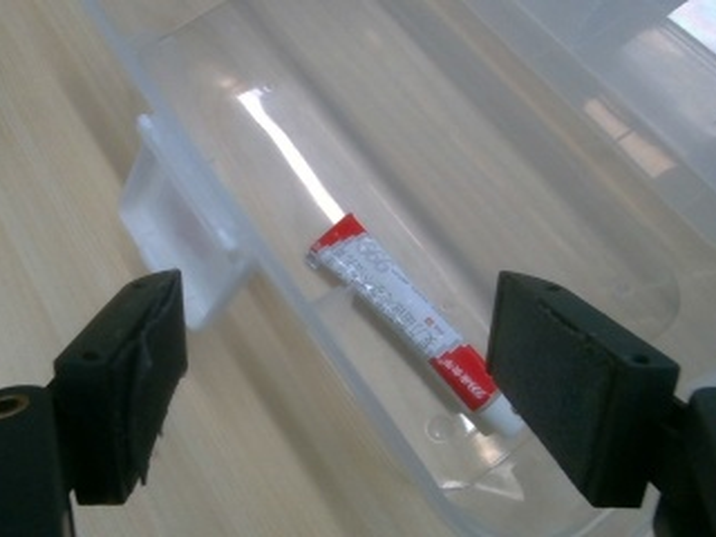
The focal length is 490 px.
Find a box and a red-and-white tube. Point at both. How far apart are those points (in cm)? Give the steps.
Box: at (482, 121), depth: about 27.9 cm
Red-and-white tube: at (347, 251), depth: about 24.6 cm
Offset across the image: about 11.1 cm
Depth offset = 27.9 - 24.6 = 3.3 cm
Distance = sqrt(offset across the image^2 + depth offset^2) = sqrt(11.1^2 + 3.3^2) = 11.6 cm
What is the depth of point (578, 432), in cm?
7.5
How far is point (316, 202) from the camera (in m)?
0.267
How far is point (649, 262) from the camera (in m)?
0.253
